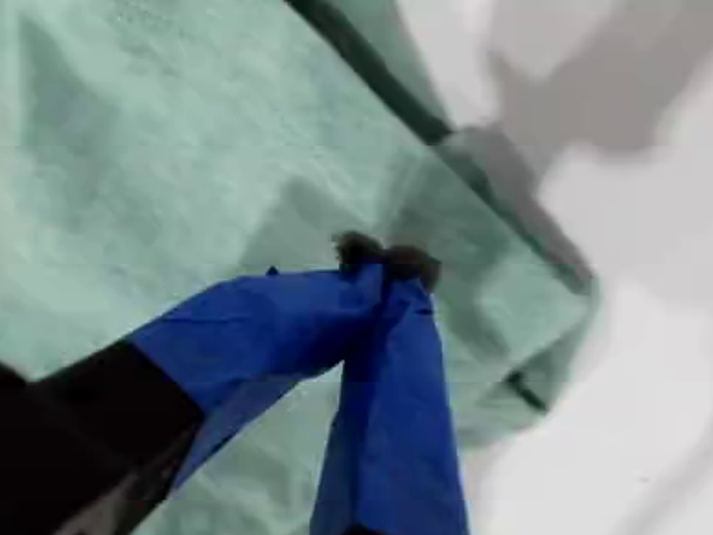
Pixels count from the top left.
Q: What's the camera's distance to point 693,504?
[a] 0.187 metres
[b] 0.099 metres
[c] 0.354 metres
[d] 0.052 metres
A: [a]
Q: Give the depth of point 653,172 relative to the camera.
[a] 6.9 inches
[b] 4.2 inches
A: [a]
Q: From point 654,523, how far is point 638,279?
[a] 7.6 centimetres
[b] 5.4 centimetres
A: [b]
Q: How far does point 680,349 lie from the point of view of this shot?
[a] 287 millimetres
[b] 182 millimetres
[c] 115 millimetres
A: [b]
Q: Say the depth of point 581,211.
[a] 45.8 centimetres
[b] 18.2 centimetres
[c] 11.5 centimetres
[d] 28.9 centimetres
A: [b]
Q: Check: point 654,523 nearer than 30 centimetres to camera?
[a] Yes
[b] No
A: [a]
